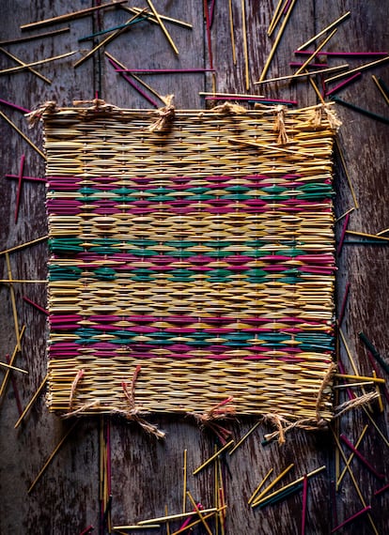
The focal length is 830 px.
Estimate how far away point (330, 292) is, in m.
0.60
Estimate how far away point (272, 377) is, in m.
0.60
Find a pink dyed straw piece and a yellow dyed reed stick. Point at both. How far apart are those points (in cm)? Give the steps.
Pink dyed straw piece: at (163, 70), depth ≈ 62.3 cm
Yellow dyed reed stick: at (13, 301), depth ≈ 62.4 cm
Offset across the image ≈ 20.7 cm
Depth offset = 62.4 - 62.3 = 0.1 cm
Total distance = √(offset across the image² + depth offset²) = √(20.7² + 0.1²) = 20.7 cm
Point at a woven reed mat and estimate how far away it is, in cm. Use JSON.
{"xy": [190, 262], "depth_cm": 60.6}
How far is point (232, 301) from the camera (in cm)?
60.3
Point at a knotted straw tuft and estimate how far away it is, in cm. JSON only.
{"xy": [163, 114], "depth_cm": 59.9}
